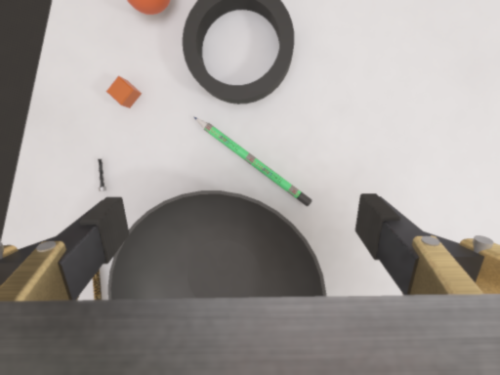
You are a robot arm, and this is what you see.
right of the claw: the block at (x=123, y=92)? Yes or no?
no
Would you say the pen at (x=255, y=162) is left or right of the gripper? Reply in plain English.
With respect to the fingers, the pen at (x=255, y=162) is located on the right.
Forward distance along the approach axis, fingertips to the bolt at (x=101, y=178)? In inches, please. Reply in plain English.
To be level with the bolt at (x=101, y=178), the gripper must still advance 7.0 in.
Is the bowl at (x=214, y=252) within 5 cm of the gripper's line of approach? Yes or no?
no
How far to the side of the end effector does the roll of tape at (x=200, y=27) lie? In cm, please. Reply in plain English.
The TCP must translate sideways to align with the roll of tape at (x=200, y=27), by 4.0 cm left.
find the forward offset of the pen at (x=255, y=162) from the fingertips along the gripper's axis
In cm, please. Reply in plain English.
Projected onto the approach axis, the distance from the fingertips to the pen at (x=255, y=162) comes to 16.6 cm.
